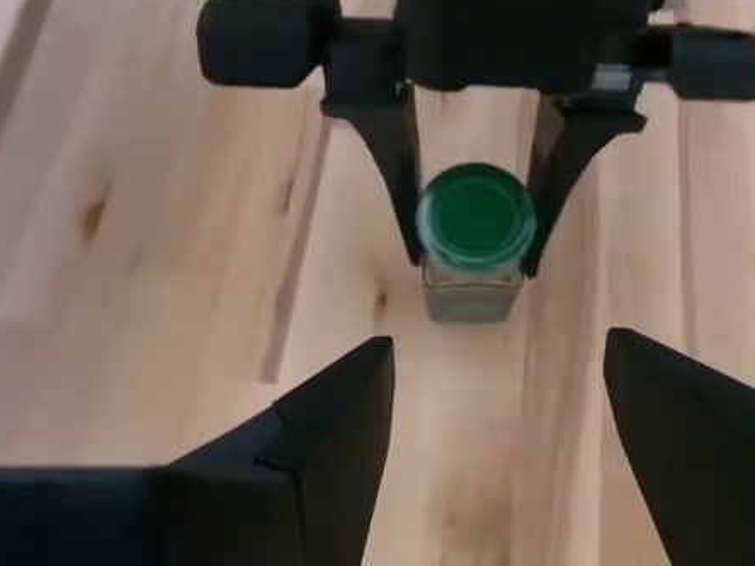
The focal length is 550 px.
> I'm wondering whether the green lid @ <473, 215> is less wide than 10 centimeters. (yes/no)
yes
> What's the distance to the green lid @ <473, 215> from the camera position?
20.8 centimeters
